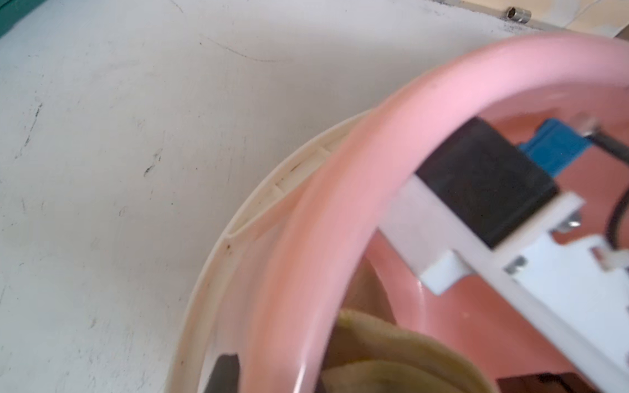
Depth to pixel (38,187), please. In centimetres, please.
Close to 24.5cm.
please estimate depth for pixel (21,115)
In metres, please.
Roughly 0.255m from the viewpoint.
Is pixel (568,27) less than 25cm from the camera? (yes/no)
No
